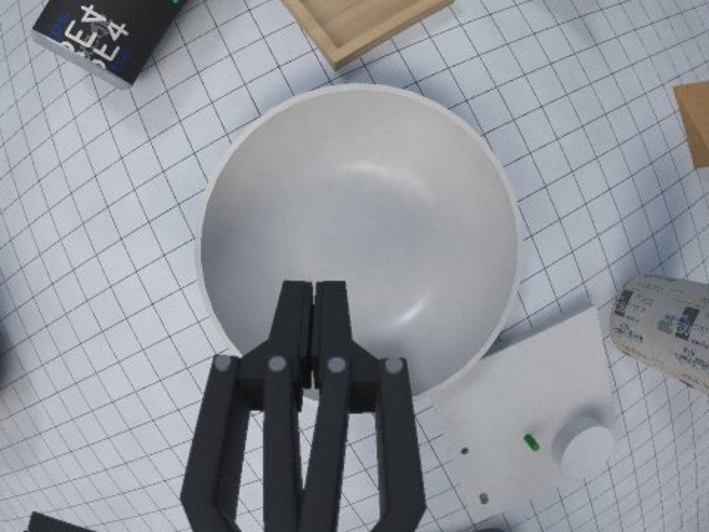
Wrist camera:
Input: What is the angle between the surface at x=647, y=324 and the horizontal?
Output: ~90°
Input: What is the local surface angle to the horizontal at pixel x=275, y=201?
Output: ~35°
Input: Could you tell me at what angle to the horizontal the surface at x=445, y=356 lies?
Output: ~62°
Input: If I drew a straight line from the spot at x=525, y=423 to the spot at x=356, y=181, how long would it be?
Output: ~16.5 centimeters
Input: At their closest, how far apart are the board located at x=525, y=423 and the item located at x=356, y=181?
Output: ~1.9 centimeters
